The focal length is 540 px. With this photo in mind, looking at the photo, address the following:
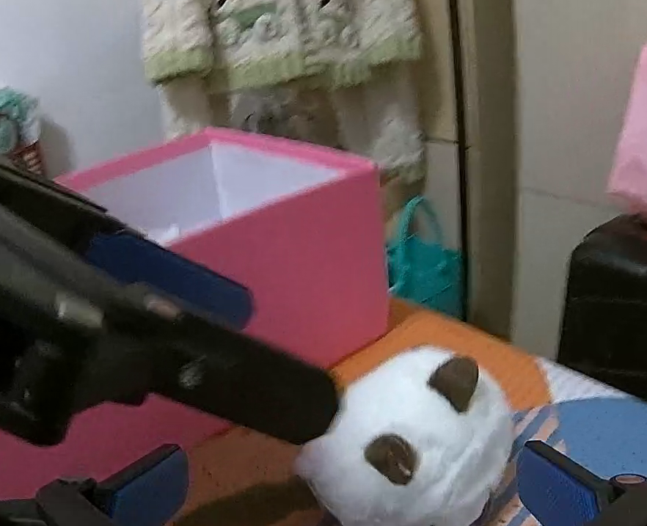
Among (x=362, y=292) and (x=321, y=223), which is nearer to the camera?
(x=321, y=223)

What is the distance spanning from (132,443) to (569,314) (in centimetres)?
71.2

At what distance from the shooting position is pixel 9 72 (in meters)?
1.26

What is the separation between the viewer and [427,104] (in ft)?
4.05

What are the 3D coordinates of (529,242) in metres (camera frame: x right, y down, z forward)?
(0.407, -0.047, 1.036)

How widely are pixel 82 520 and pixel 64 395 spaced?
0.02 m

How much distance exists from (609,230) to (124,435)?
75.4 centimetres

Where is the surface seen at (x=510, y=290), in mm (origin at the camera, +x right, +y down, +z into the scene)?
(425, 58, 1198)

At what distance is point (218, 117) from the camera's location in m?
1.07

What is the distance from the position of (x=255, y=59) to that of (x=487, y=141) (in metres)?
0.56

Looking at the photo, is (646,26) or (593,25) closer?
(646,26)

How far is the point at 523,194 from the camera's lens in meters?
1.01

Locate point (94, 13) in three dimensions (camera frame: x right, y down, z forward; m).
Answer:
(-0.651, -0.724, 1.347)

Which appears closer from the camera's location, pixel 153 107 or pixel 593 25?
pixel 593 25

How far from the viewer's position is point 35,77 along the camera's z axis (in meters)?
1.31

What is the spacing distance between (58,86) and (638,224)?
1439 millimetres

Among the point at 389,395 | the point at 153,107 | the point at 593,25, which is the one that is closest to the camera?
the point at 389,395

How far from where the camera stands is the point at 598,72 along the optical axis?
80.4 cm

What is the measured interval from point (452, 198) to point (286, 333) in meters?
1.07

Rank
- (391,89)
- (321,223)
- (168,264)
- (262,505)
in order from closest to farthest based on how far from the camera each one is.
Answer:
(168,264) → (262,505) → (321,223) → (391,89)

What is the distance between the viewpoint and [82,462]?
0.23 meters

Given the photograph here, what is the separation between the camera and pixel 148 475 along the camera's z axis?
0.10 metres

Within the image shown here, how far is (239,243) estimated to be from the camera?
0.827ft
